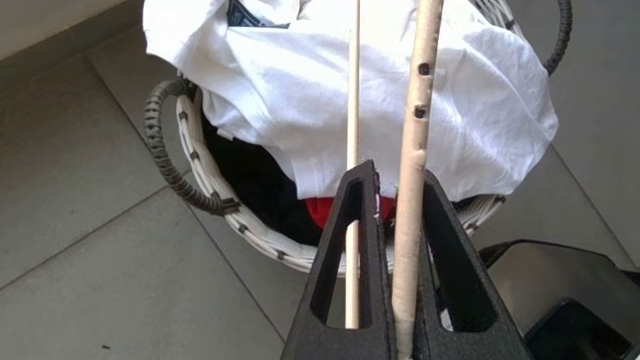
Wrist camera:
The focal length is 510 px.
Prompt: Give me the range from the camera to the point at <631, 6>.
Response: 107.4 centimetres

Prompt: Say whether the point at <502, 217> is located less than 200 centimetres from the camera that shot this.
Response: yes

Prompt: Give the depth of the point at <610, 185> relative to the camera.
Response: 97.8 centimetres

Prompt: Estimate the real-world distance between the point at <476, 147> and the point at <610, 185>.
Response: 67.1 centimetres

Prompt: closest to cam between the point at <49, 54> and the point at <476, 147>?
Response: the point at <476, 147>

